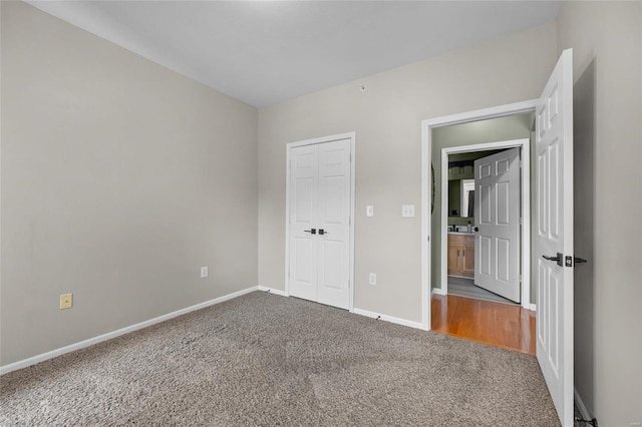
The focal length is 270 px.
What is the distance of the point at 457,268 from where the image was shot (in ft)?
16.3

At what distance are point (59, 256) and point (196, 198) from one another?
1.28 meters

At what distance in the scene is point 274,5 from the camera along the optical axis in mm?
1952

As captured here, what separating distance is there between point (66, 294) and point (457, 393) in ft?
9.73

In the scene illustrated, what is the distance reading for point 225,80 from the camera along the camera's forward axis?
3.12 meters

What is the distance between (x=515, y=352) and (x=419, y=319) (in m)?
0.77

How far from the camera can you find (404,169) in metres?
2.78

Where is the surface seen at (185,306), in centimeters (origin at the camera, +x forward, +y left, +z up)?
(305, 151, -103)

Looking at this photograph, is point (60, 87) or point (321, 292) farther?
point (321, 292)

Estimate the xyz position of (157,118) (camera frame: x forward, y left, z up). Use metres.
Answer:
(2.79, 1.66, 0.97)

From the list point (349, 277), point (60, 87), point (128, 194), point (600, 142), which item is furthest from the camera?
point (349, 277)

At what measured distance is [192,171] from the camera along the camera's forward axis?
3111mm

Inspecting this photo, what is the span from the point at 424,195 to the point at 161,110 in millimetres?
2800

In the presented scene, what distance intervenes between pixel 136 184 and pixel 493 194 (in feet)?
14.4

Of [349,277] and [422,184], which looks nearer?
[422,184]

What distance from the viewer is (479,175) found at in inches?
168

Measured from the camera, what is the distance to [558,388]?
149 centimetres

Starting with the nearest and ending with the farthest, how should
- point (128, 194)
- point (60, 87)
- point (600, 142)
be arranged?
point (600, 142) → point (60, 87) → point (128, 194)

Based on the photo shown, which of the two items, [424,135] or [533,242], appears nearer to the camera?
[424,135]

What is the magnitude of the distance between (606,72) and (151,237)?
350 cm

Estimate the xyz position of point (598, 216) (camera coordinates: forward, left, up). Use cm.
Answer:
(141, -143, -1)

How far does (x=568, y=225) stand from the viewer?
1372 mm

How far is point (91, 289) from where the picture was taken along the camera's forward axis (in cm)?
233
